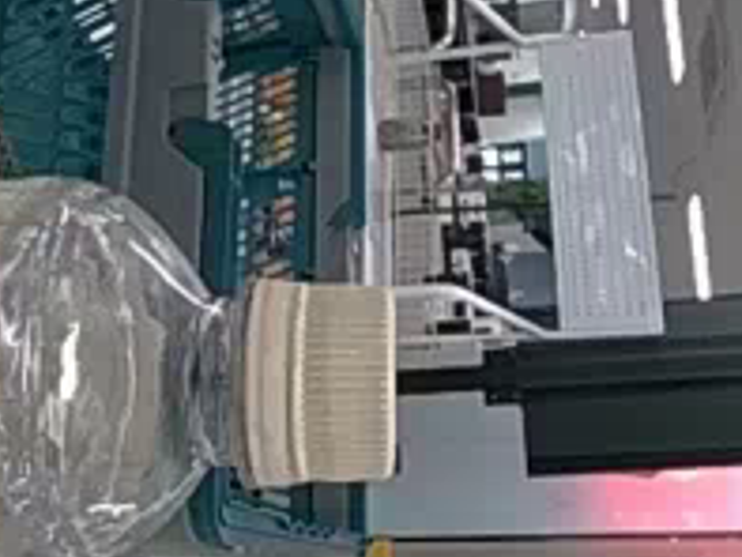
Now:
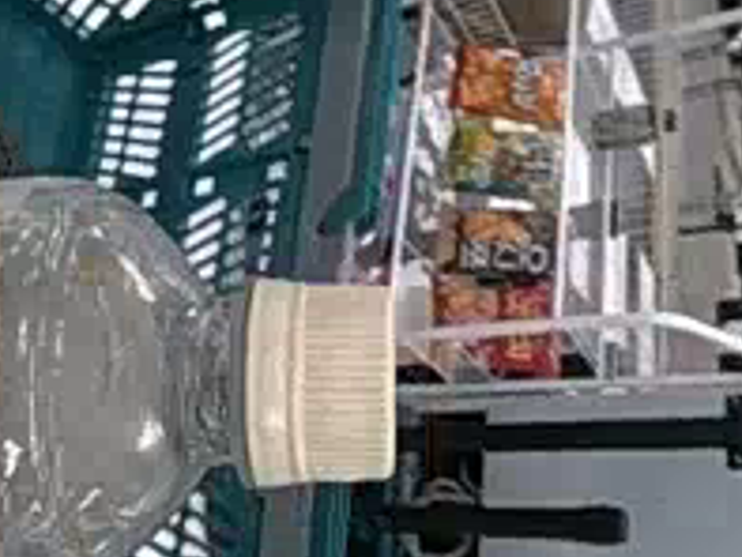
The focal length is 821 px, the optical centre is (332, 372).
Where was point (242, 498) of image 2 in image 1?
hidden
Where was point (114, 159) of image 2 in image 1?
hidden
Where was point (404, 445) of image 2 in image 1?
hidden
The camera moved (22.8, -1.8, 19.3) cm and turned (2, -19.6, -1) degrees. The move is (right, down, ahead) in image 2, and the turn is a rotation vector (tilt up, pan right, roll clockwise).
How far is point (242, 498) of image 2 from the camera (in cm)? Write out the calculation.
In image 1: hidden, so can't triangulate
Estimated depth ≈ 40.4 cm
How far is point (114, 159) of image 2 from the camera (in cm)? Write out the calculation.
In image 1: hidden, so can't triangulate
Estimated depth ≈ 53.9 cm
